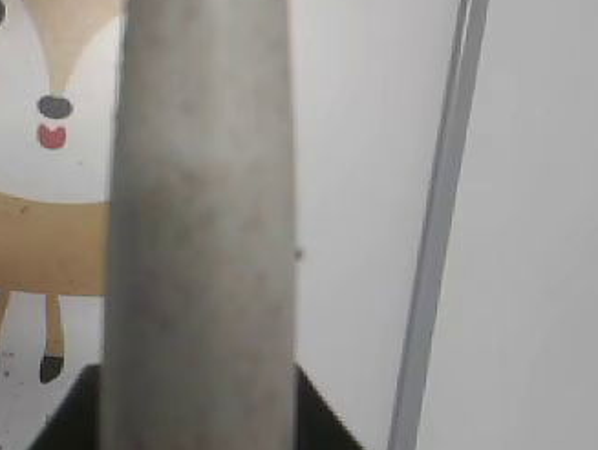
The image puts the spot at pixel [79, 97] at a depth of 22 cm.
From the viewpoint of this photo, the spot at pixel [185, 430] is 8 cm away.
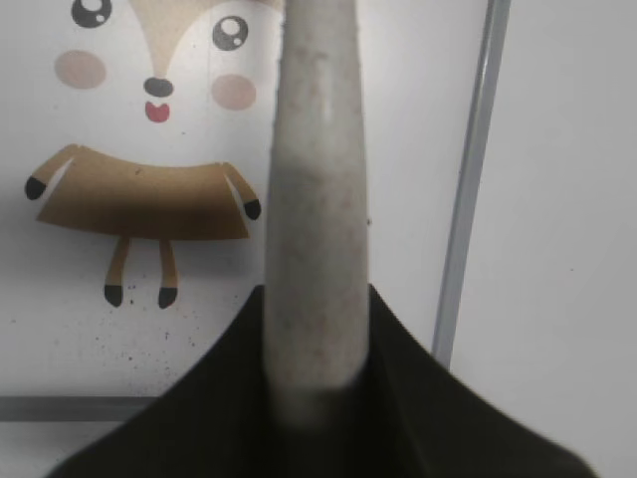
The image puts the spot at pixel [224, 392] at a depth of 7 cm.
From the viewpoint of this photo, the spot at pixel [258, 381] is 8 cm away.
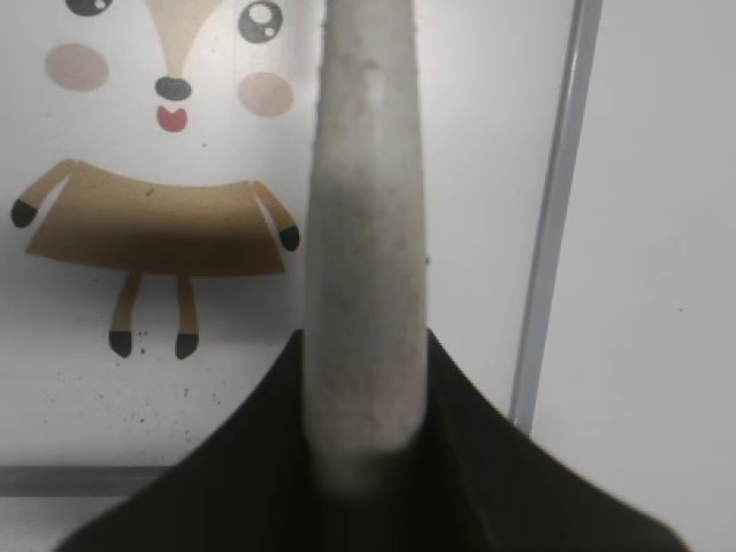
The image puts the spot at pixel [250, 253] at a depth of 15 cm.
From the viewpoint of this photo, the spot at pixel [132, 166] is 14 cm away.
